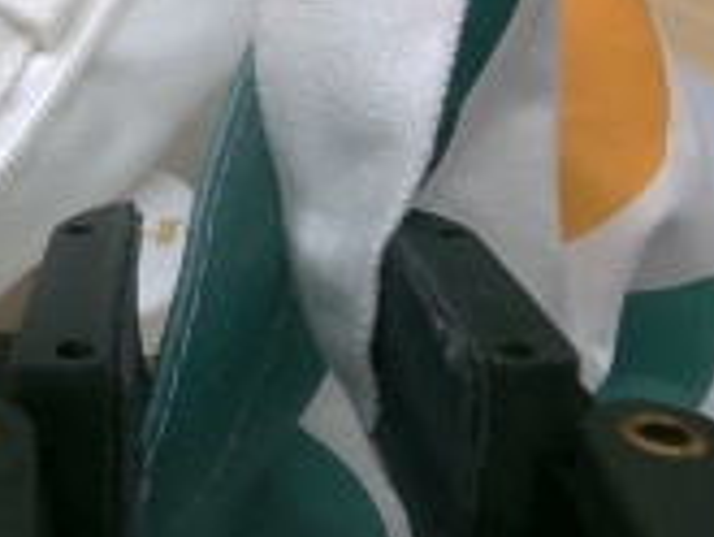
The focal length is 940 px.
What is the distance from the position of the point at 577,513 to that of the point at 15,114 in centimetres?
9.4

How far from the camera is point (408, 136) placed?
0.312 feet

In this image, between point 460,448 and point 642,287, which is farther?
point 642,287

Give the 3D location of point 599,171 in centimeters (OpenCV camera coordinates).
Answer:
(5.5, -2.3, 23.2)

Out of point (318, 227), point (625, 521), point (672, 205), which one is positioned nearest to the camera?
point (625, 521)

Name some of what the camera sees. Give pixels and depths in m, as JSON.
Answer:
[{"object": "folded white strap", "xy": [365, 75], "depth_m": 0.095}]

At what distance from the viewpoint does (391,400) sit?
9.8 centimetres

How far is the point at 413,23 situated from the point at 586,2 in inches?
6.76

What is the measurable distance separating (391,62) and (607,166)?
0.15m

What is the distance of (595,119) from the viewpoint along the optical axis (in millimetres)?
236

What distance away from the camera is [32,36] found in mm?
131

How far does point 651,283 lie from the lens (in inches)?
10.02

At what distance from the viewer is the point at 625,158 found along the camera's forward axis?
0.771 feet

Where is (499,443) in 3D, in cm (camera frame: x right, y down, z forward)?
(1.1, 1.4, 7.7)

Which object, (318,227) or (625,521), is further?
(318,227)

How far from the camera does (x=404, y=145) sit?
9.5 centimetres

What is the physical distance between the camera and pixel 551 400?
0.253 ft

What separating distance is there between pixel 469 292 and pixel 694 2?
36.2 cm
